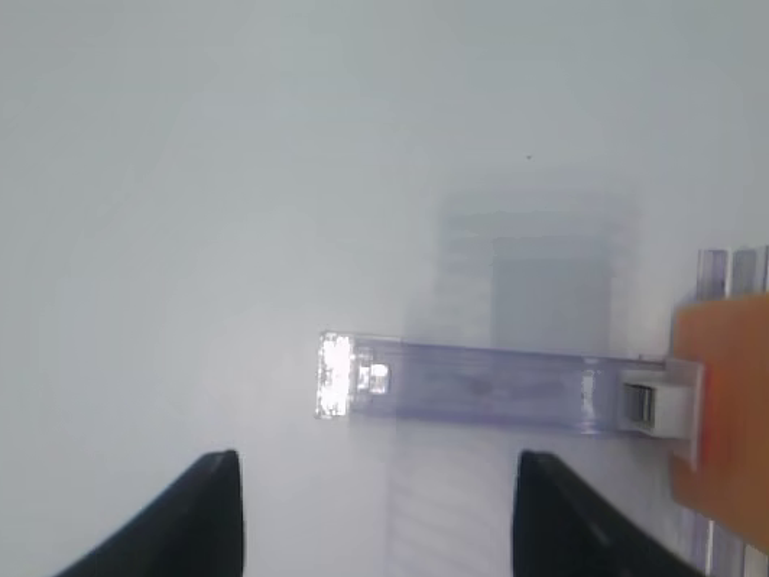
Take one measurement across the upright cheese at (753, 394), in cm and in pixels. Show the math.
Physical size: about 8.2 cm
Endpoints: (753, 295), (753, 544)
Size in the image = 544 - 295 = 249 px
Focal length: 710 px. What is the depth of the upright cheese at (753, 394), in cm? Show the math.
Depth = focal length * physical size / size in the image = 710 * 8.2 / 249 = 23.4 cm
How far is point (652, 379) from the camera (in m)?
0.303
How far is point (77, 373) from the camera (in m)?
0.326
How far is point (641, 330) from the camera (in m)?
0.313
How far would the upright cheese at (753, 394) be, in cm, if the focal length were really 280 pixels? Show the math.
Depth = focal length * physical size / size in the image = 280 * 8.2 / 249 = 9.2 cm
